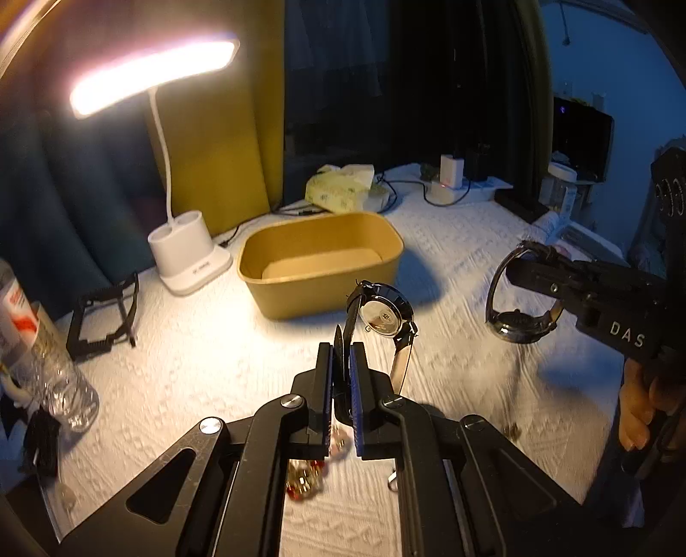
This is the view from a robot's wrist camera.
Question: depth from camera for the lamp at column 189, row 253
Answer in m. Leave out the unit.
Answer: 0.326

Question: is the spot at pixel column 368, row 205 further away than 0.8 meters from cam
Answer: no

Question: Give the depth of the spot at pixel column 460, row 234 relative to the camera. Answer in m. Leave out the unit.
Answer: 0.368

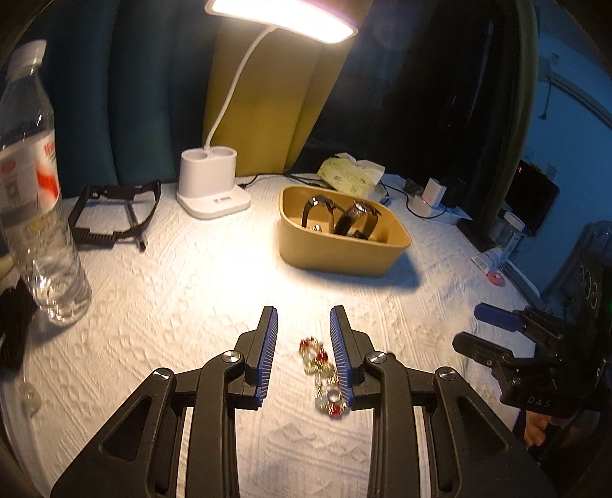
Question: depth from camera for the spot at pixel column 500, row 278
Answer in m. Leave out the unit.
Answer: 0.350

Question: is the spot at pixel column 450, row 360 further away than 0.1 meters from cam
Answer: yes

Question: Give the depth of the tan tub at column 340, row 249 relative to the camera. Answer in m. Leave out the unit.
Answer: 0.246

